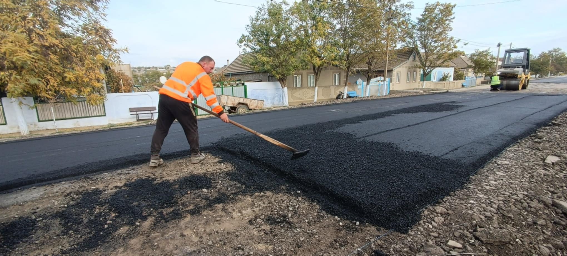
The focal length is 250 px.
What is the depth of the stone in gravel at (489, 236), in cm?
191.1
